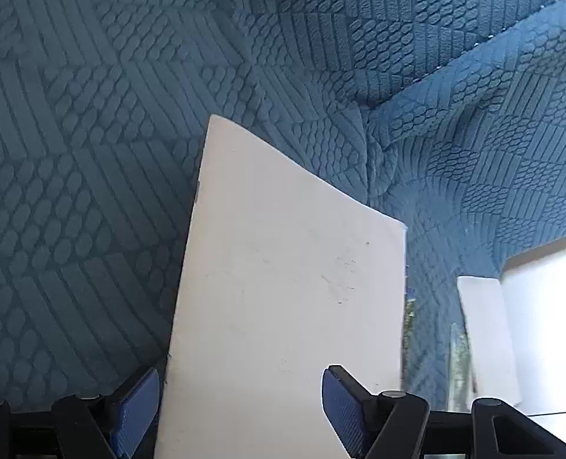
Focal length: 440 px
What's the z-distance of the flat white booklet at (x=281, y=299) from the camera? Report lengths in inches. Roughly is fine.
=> 9 inches from the camera.
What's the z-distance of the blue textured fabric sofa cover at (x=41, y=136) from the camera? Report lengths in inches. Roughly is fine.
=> 8 inches from the camera.
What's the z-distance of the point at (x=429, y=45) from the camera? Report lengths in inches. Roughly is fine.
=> 15 inches from the camera.
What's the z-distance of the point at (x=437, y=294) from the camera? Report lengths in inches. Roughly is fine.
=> 18 inches from the camera.
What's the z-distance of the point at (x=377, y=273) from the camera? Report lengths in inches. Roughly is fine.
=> 11 inches from the camera.
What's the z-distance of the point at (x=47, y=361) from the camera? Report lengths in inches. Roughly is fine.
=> 7 inches from the camera.
